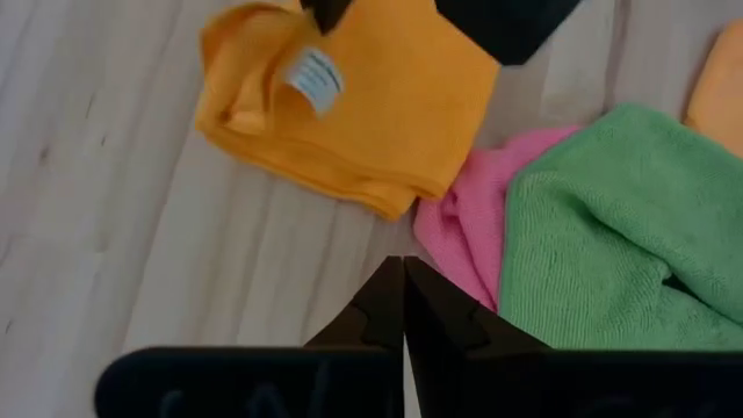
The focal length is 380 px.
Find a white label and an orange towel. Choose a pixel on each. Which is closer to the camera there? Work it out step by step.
White label: pixel (314, 77), depth ≈ 16.9 cm
Orange towel: pixel (367, 137), depth ≈ 20.4 cm
Depths: 16.9 < 20.4
Answer: white label
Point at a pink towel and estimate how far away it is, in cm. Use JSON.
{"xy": [457, 226], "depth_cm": 21.2}
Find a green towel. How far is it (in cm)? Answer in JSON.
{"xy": [622, 282], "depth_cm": 20.3}
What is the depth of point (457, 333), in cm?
6.3
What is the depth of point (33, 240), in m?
0.195
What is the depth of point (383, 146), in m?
0.204
